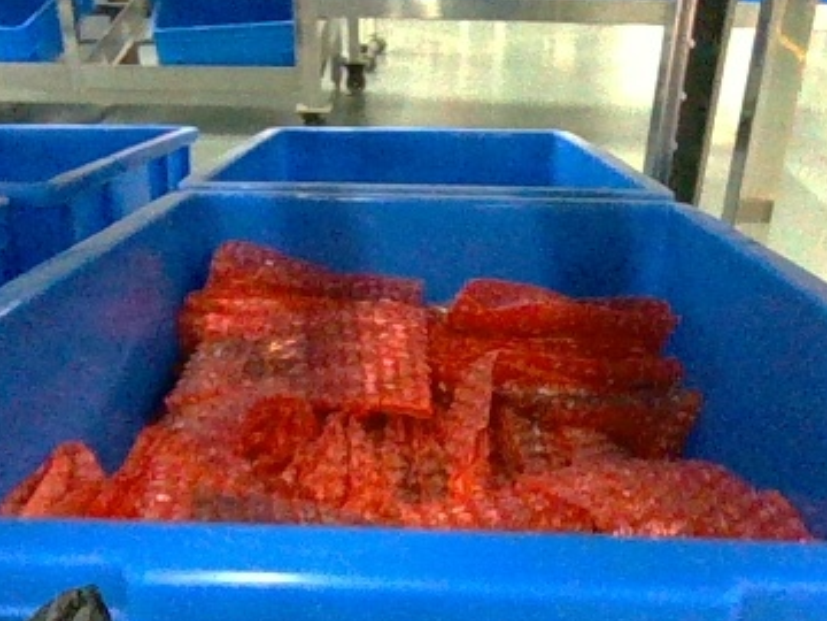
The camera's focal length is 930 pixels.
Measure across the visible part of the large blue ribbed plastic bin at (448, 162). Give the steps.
Physical size ~ 34.9 cm
Opposite edges: (226, 158), (628, 166)
Size in the image = sqrt((628 - 226)**2 + (166 - 158)**2) = 402 px
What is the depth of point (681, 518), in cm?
34.6
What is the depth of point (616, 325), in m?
0.54
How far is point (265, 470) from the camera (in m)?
0.40
